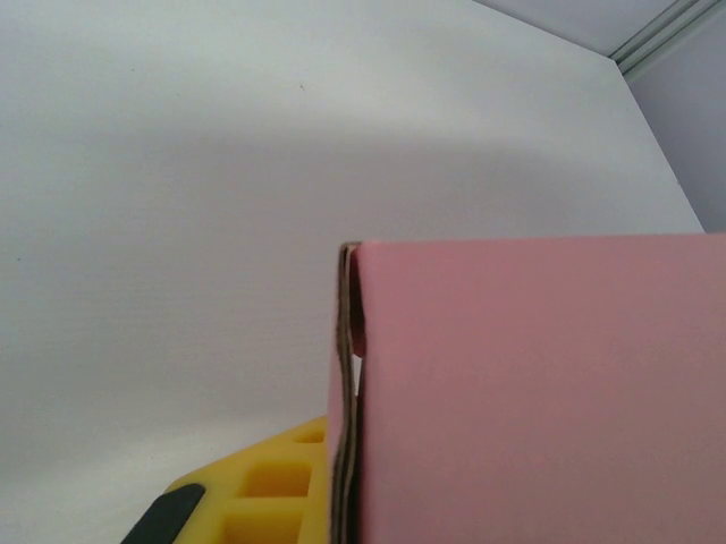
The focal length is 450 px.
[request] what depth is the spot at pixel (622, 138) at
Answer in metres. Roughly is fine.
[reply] ~0.52 m.
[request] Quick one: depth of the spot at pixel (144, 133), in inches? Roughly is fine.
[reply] ~9 in.
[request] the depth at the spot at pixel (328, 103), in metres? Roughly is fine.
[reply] ~0.29 m.
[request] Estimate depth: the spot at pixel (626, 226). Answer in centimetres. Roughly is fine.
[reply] ~44 cm.
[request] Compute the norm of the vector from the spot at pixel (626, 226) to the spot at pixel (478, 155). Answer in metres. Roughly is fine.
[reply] ~0.20 m.
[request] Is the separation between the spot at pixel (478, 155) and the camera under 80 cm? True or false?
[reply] True.
